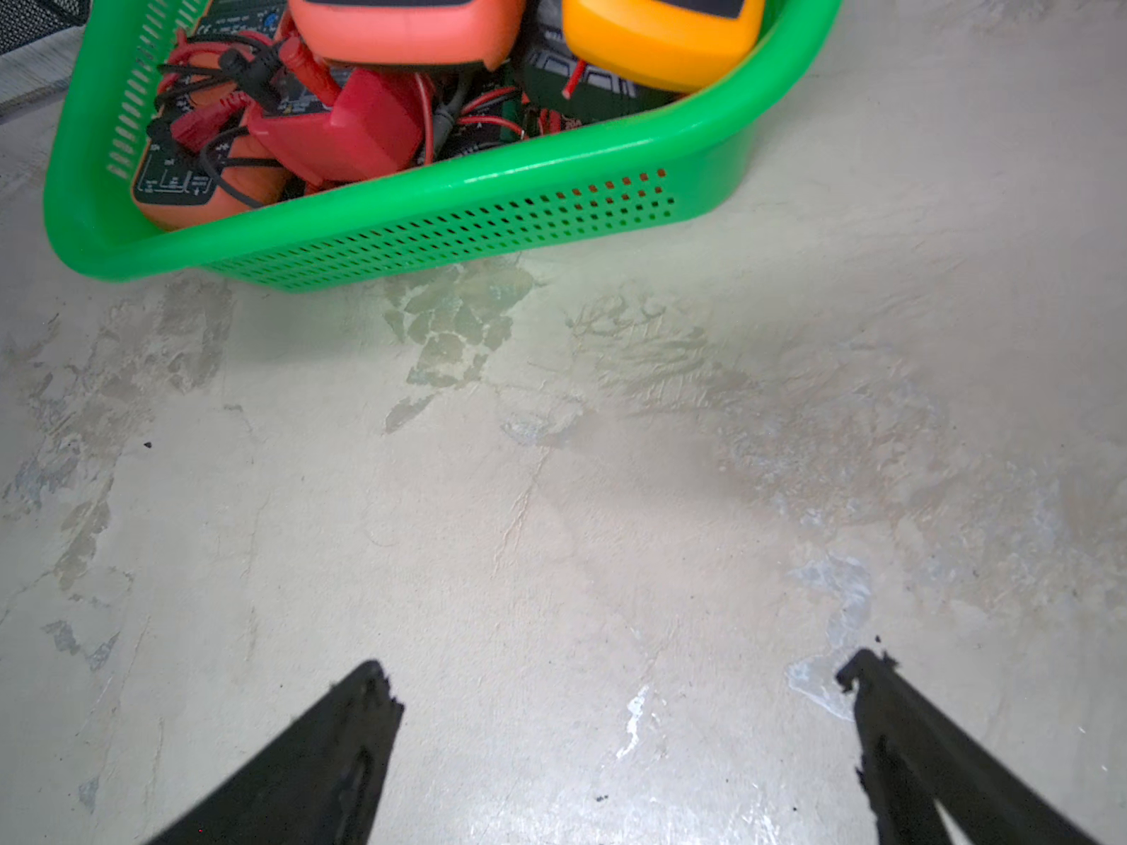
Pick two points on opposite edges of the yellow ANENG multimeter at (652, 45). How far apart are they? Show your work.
Physical size ≈ 6.1 cm
Edges: (567, 45), (753, 45)
Apparent size = 753 − 567 = 186 px
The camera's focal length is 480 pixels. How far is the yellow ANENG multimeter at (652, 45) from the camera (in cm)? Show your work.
Distance = focal length × physical size / apparent size = 480 × 6.1 / 186 = 15.7 cm
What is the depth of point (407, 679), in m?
0.240
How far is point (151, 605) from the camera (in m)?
0.297
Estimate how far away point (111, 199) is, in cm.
24.9
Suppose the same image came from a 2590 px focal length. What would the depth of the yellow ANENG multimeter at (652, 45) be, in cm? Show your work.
Distance = focal length × physical size / apparent size = 2590 × 6.1 / 186 = 84.9 cm
